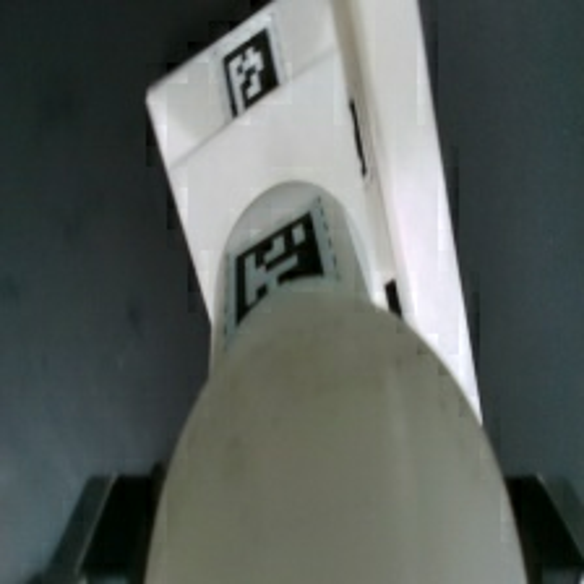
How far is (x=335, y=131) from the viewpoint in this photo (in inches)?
6.19

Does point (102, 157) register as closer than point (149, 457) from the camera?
Yes

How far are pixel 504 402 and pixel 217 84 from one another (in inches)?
6.96

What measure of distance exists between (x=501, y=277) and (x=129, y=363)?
0.622 ft

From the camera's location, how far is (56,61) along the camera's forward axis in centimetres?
17.7

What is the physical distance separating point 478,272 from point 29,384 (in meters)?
0.225

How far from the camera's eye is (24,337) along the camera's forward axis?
197 millimetres

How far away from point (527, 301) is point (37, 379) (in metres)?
0.248

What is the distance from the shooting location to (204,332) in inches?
8.05

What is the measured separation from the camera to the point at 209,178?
15.9 centimetres

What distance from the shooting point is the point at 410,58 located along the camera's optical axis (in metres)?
0.159

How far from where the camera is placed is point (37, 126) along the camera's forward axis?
18.1 cm

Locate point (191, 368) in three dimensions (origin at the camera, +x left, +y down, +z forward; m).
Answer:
(0.053, 0.023, 0.207)

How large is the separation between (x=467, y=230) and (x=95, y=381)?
0.622ft

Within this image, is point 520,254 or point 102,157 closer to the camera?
point 102,157

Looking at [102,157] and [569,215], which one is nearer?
[102,157]

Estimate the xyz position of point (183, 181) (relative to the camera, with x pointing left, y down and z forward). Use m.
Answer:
(0.044, -0.023, 0.160)

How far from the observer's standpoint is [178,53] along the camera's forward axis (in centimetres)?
18.1

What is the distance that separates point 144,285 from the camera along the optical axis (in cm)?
19.8

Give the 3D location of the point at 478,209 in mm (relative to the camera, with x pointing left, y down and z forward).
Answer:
(-90, -22, 205)

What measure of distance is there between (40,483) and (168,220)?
10.4 cm
